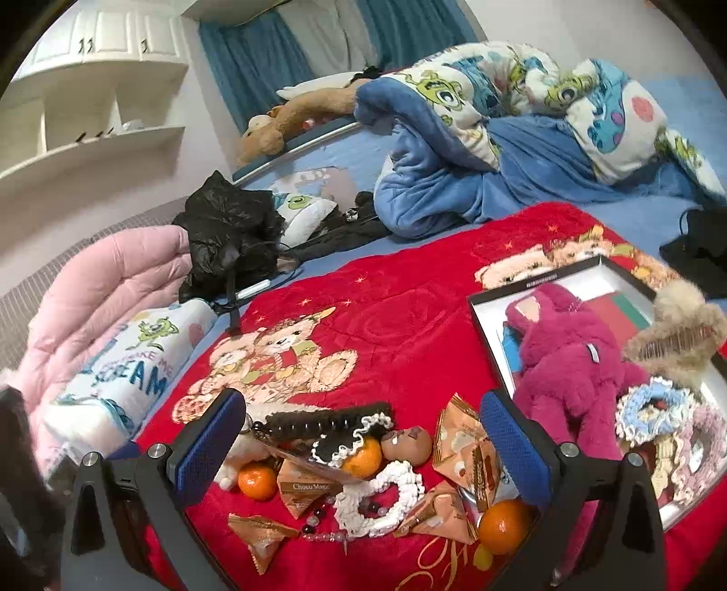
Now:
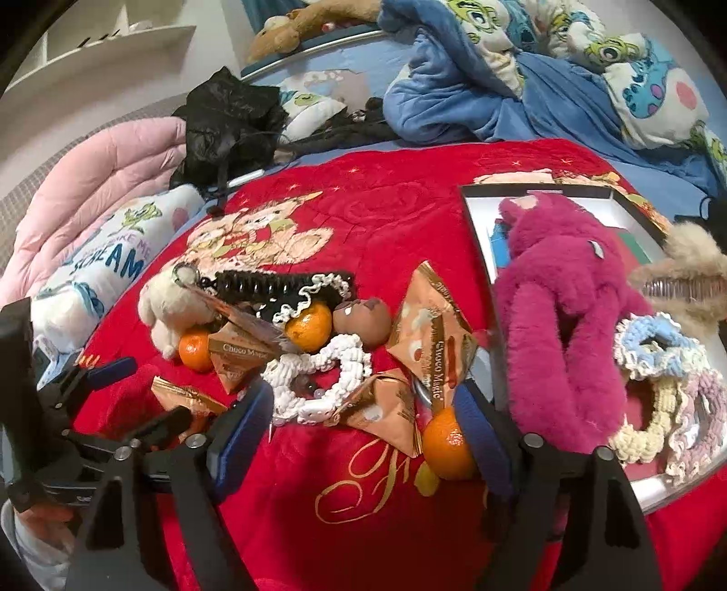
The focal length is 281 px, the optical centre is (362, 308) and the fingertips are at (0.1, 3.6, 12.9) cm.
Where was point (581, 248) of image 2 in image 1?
[581, 357]
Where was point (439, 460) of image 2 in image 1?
[492, 542]
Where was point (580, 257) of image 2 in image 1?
[581, 367]
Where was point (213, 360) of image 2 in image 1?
[283, 496]
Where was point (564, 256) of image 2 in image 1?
[569, 369]
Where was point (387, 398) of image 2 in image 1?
[445, 509]
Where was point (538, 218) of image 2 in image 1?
[544, 333]
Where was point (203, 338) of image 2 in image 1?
[264, 474]
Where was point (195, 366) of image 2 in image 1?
[257, 496]
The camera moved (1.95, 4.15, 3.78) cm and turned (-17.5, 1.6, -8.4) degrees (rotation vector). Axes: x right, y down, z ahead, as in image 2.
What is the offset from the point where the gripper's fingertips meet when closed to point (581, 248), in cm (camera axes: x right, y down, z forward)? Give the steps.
Match in image 1: (581, 357)
Lens distortion: too large to triangulate
Depth ≈ 11.7 cm
Right of the camera ≈ 12.1 cm
Down from the camera ≈ -3.3 cm
From the fingertips = (right, down, depth) - fingertips = (12.1, -3.3, 11.7) - (0.1, 3.6, 12.9) = (12.0, -6.9, -1.2) cm
Between the fingers? no
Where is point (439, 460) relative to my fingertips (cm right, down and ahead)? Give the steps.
Match in image 1: (492, 542)
Lens distortion: too large to triangulate
Depth ≈ 11.2 cm
Right of the camera ≈ 3.6 cm
Down from the camera ≈ 7.0 cm
From the fingertips = (right, down, depth) - fingertips = (3.6, 7.0, 11.2) - (0.1, 3.6, 12.9) = (3.5, 3.4, -1.7) cm
Between the fingers? no
